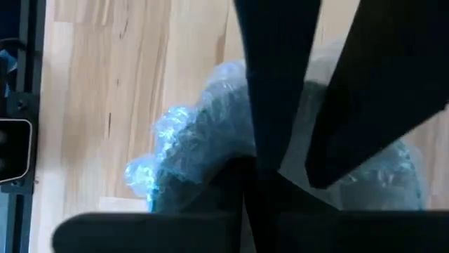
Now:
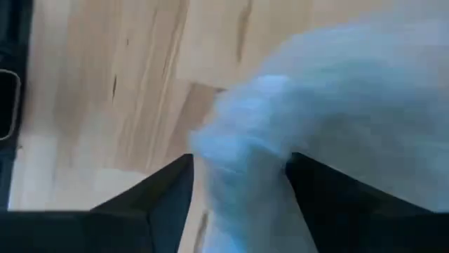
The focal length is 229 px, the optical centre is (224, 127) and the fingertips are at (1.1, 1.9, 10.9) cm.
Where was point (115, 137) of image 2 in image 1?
[112, 167]
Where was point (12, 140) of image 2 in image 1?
[28, 177]
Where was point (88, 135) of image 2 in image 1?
[90, 167]
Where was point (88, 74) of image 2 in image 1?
[87, 114]
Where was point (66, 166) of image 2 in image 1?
[73, 196]
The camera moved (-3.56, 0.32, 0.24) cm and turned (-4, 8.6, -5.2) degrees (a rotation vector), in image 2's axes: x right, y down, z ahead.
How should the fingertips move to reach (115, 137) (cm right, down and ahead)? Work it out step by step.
Match in image 1: (112, 167)
Lens distortion: small
Without the rotation = (112, 167) rotated by (4, -8.6, 5.2) degrees = (64, 141)
Shift in x = 64 - 115 = -51 px
Pixels from centre = 64 - 224 = -160 px
Depth = (focal length * move right - pixels from centre * move ahead) / shift = (229 * (-3.56) - (-160) * 0.24) / (-51) = (-815.24 - (-38.4)) / (-51) = -776.84 / (-51) = 15.2 cm
Right of the camera = (x - centre x) * depth / focal length = (115 - 224) * 15.2 / 229 = -7.2 cm
Down from the camera = (y - centre y) * depth / focal length = (137 - 127) * 15.2 / 229 = 0.7 cm
From the fingertips = (right, down, depth) - fingertips = (-7.2, 0.7, 15.2) - (1.1, 1.9, 10.9) = (-8.3, -1.2, 4.3) cm
Is that point where the fingertips would close? no
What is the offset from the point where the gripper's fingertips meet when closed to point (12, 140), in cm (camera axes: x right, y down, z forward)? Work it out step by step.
Match in image 1: (28, 177)
Lens distortion: small
Without the rotation = (28, 177) rotated by (4, -8.6, 5.2) degrees = (-42, 145)
Shift in x = -42 - 12 = -54 px
Pixels from centre = -42 - 224 = -266 px
Depth = (focal length * move right - pixels from centre * move ahead) / shift = (229 * (-3.56) - (-266) * 0.24) / (-54) = (-815.24 - (-63.84)) / (-54) = -751.4 / (-54) = 13.9 cm
Right of the camera ≈ -13.1 cm
Down from the camera ≈ 0.8 cm
From the fingertips = (right, down, depth) - fingertips = (-13.1, 0.8, 13.9) - (1.1, 1.9, 10.9) = (-14.2, -1.1, 3.0) cm
Is that point where the fingertips would close? no
